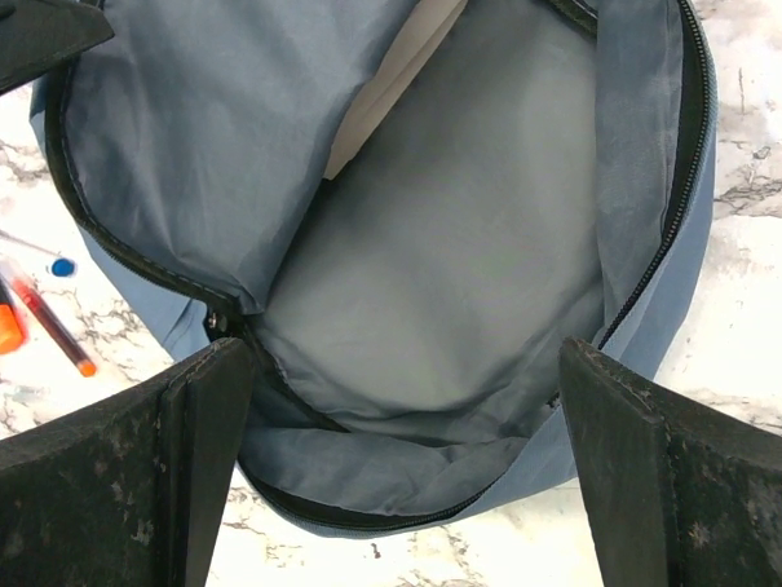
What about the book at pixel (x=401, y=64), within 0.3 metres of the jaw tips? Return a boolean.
true

